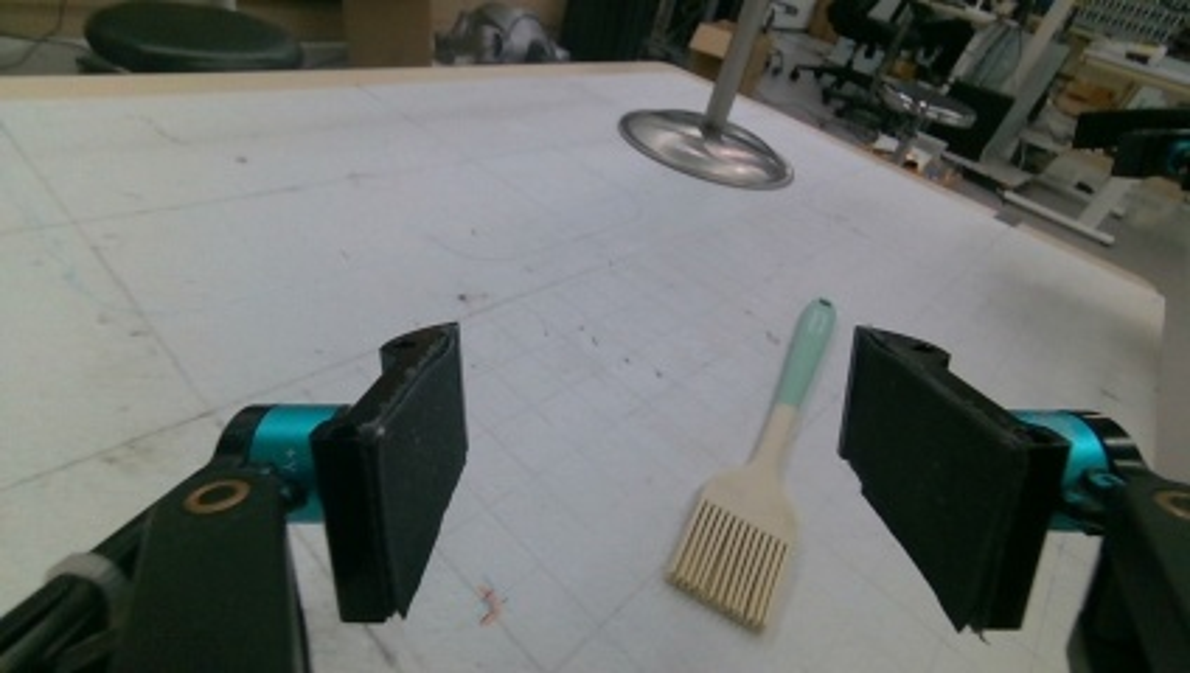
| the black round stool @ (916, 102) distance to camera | 196.3 centimetres |
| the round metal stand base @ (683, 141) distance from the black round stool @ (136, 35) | 96.9 centimetres |
